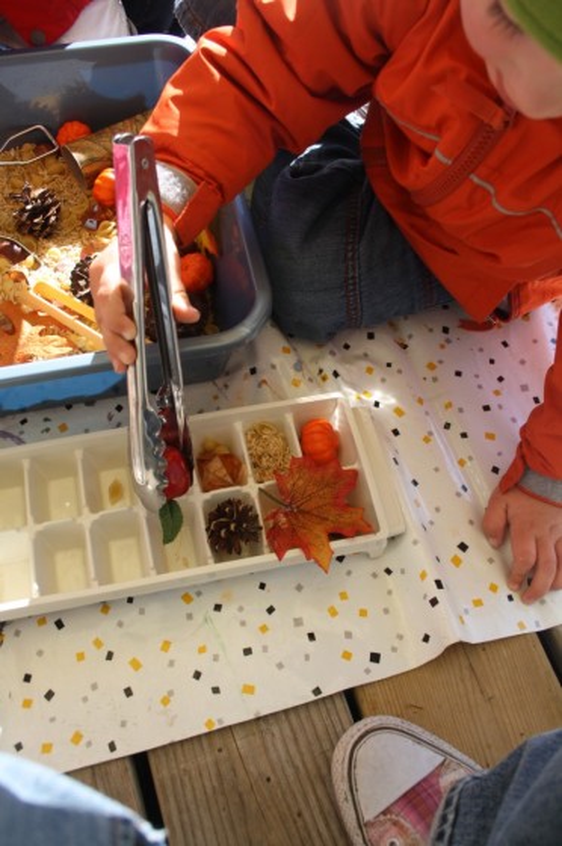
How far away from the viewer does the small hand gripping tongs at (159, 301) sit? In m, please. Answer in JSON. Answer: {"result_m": 0.587}
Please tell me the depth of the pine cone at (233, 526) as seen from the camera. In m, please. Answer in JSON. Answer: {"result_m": 0.701}
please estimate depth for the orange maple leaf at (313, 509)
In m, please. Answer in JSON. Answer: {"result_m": 0.711}
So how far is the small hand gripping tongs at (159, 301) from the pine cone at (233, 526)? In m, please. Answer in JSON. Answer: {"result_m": 0.178}
